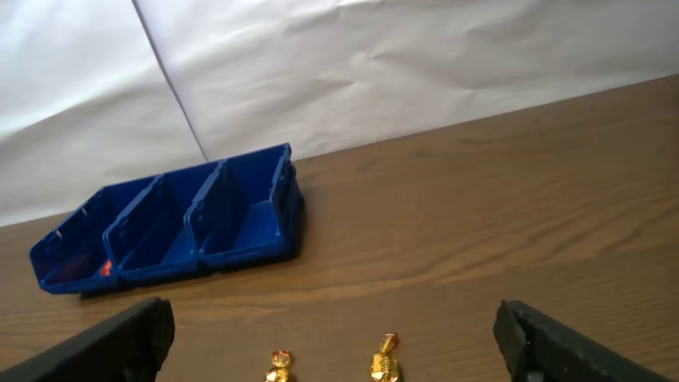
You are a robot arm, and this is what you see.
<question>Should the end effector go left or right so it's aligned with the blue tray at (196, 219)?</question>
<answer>Left.</answer>
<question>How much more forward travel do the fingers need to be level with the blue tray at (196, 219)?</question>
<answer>Around 24.4 cm forward.</answer>
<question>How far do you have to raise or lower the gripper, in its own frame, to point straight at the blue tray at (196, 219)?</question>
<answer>Go 12.9 cm down.</answer>
